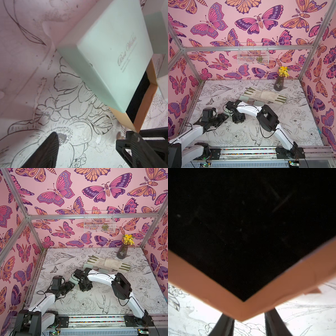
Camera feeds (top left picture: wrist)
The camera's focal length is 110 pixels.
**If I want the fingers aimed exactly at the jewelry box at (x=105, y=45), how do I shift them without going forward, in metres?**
right by 0.008 metres and up by 0.065 metres

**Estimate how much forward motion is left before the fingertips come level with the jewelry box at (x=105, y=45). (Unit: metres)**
about 0.034 metres

